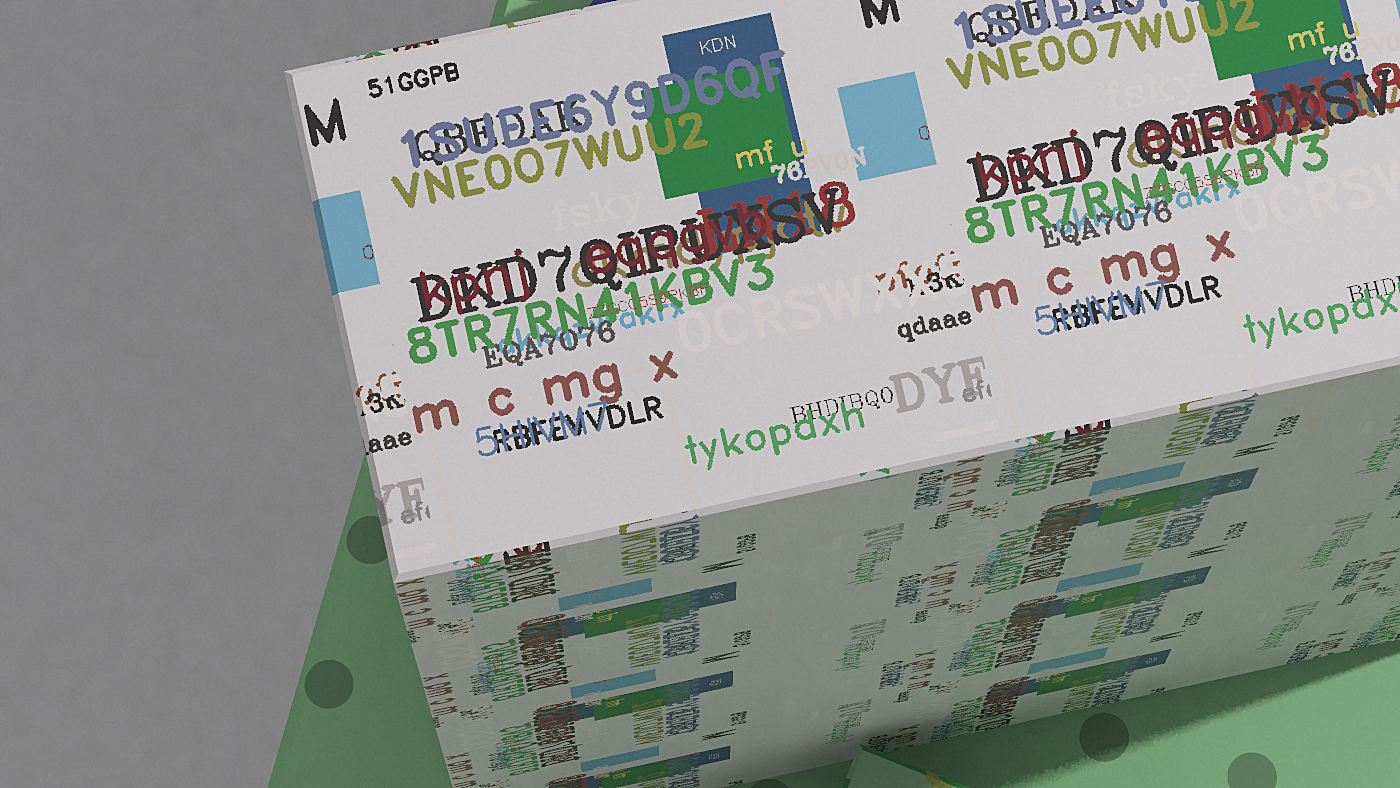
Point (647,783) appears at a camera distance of 84 centimetres.
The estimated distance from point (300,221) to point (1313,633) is 101 centimetres.
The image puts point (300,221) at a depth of 182 centimetres.
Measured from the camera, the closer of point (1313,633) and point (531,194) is point (531,194).
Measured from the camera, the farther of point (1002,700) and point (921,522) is point (1002,700).
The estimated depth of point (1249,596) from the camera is 79 centimetres.
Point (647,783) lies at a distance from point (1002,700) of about 5 centimetres.
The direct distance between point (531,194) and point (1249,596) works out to 18 centimetres.
